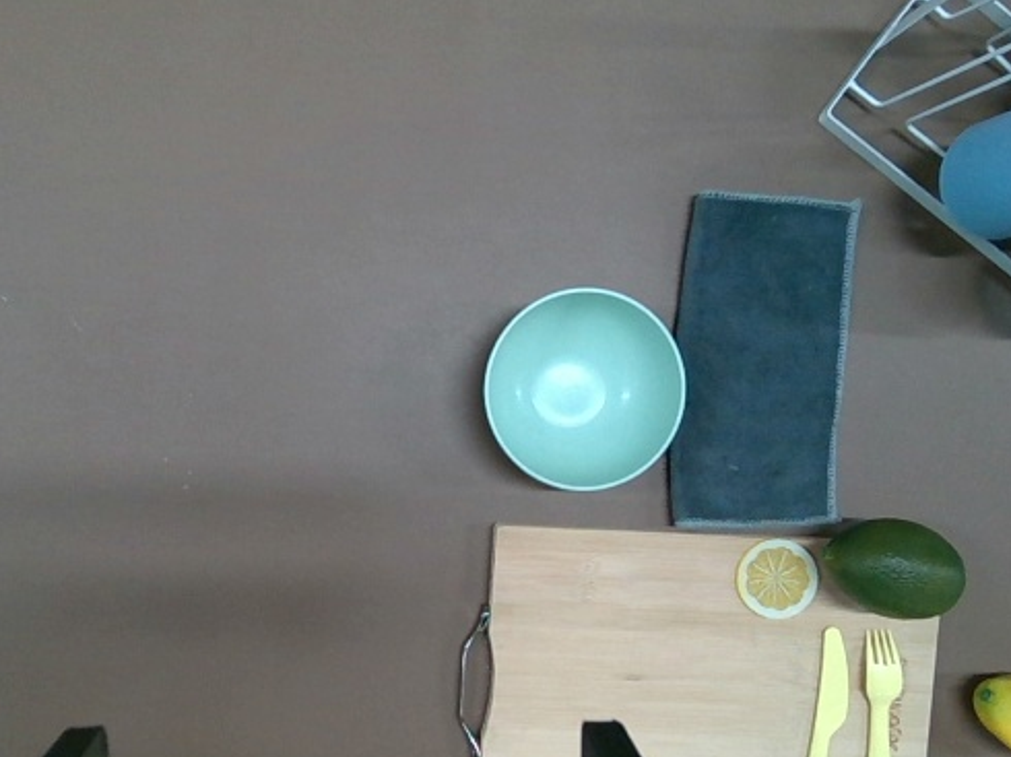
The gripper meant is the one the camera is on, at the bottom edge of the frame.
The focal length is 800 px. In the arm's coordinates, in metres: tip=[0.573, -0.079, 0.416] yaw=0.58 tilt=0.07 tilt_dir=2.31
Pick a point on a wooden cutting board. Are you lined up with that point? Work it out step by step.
Wooden cutting board: pixel (617, 626)
Spot straight below the gripper: (387, 500)
Error right in the image ≈ 0.165 m
Error up in the image ≈ -0.094 m
Image right, in the arm's axes = (cos(yaw), sin(yaw)) = (cos(0.58), sin(0.58)) = (0.836, 0.548)
Image up, in the arm's axes = (-sin(yaw), cos(yaw)) = (-0.548, 0.836)
Move = error right × image right + error up × image up = 0.165 × (0.836, 0.548) + (-0.094) × (-0.548, 0.836) = (0.189, 0.012) m
New position = tip + move = (0.573, -0.079) + (0.189, 0.012) = (0.762, -0.067) m
Distance to move = √(0.189² + 0.012²) = 0.189 m
Lined up (within 0.02 m)? 0.189 ≥ 0.02, so no
